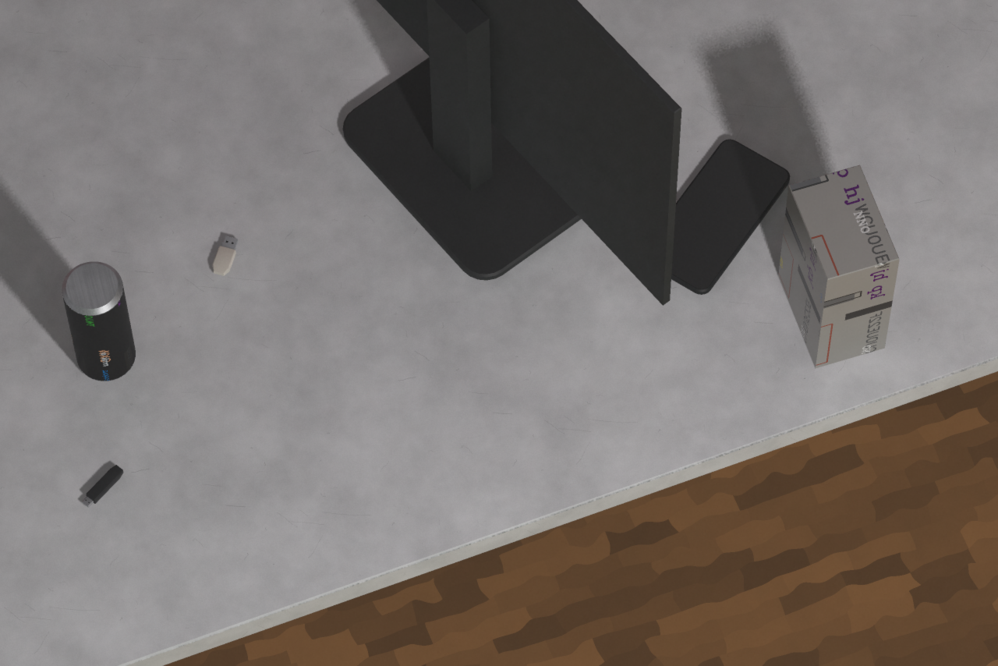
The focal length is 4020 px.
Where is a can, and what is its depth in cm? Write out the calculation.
Location: (99, 320)
Endpoints: (69, 327), (128, 315)
Apparent size = √((128 - 69)² + (327 - 315)²) = 60 px
Physical size ≈ 5.2 cm
Distance from the camera = focal length · physical size / apparent size = 4020 · 5.2 / 60 = 348.4 cm
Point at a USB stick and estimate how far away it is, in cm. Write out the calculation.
Location: (224, 256)
Endpoints: (218, 274), (232, 237)
Apparent size = √((232 - 218)² + (274 - 237)²) = 40 px
Physical size ≈ 3.8 cm
Distance from the camera = focal length · physical size / apparent size = 4020 · 3.8 / 40 = 381.9 cm
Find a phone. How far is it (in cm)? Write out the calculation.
Location: (722, 213)
Endpoints: (684, 192), (748, 238)
Apparent size = √((748 - 684)² + (238 - 192)²) = 79 px
Physical size ≈ 7.4 cm
Distance from the camera = focal length · physical size / apparent size = 4020 · 7.4 / 79 = 376.6 cm
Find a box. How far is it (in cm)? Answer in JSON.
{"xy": [837, 266], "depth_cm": 345.1}
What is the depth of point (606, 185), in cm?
344.7
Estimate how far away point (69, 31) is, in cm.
376.5
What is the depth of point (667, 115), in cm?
323.4
